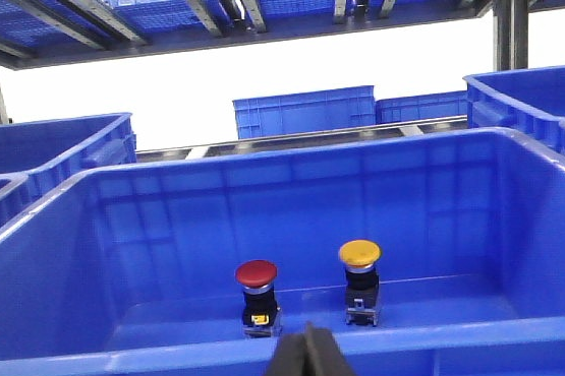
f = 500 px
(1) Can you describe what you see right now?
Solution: I see a blue bin holding two push-button-like parts, one with a red top and one with a yellow-orange top, with more blue bins around it and the tip of a dark gripper at the bottom edge.
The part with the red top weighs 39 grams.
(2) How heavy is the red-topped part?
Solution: 39 grams
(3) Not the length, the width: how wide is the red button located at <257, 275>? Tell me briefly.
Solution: roughly 3.9 cm
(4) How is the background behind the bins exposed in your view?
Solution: Very bright and overexposed
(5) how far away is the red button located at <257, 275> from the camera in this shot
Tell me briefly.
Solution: The red button located at <257, 275> sits about 45.8 cm away.
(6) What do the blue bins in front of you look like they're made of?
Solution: They look like they're made of plastic.
